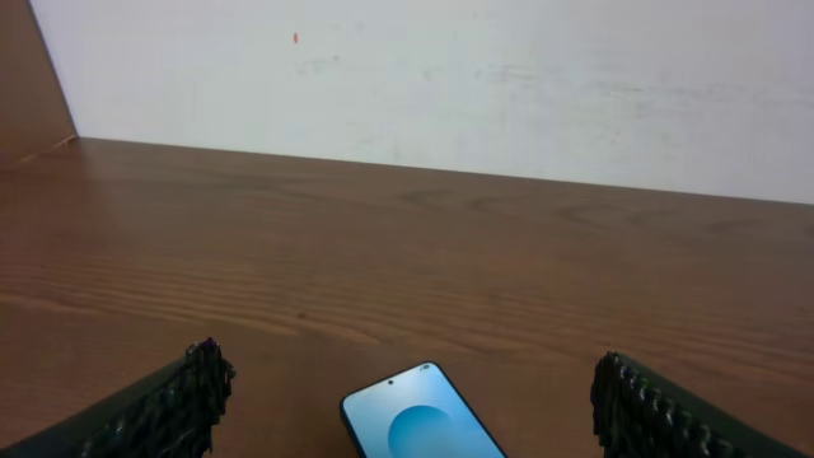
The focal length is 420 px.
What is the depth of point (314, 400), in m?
0.276
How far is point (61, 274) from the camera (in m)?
0.365
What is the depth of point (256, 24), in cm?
53.1
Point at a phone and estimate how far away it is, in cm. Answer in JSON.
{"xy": [408, 415], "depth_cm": 26.1}
